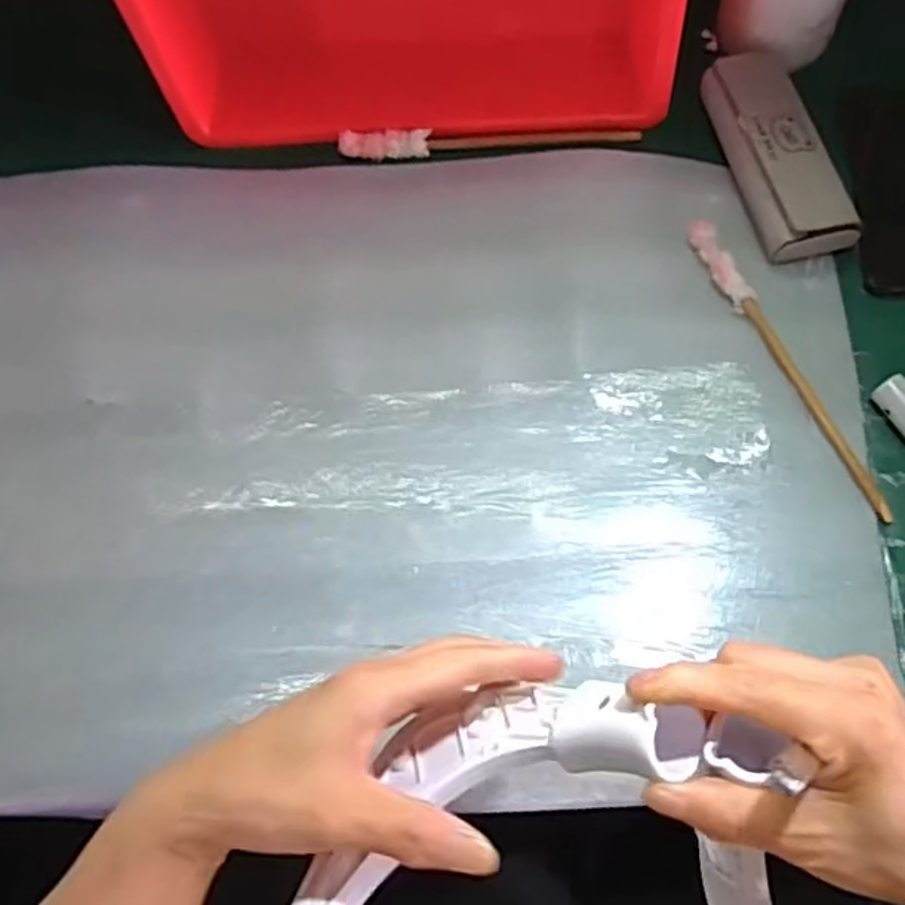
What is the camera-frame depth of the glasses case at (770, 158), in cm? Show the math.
Edges: (731, 55), (818, 256)
Real size across the view ≈ 15.1 cm
Size in the image = sqrt((818 - 731)^2 + (256 - 55)^2) = 219 px
Focal length ≈ 840 px
Depth = focal length * real size / size in the image = 840 * 15.1 / 219 = 57.9 cm
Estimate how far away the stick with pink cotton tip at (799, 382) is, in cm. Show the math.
Edges: (693, 225), (889, 525)
Real size across the view ≈ 22.9 cm
Size in the image = sqrt((889 - 693)^2 + (525 - 225)^2) = 358 px
Depth = focal length * real size / size in the image = 840 * 22.9 / 358 = 53.7 cm
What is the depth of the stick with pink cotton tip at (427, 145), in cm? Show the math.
Edges: (338, 141), (639, 141)
Real size across the view ≈ 21.7 cm
Size in the image = 639 - 338 = 301 px
Depth = focal length * real size / size in the image = 840 * 21.7 / 301 = 60.6 cm
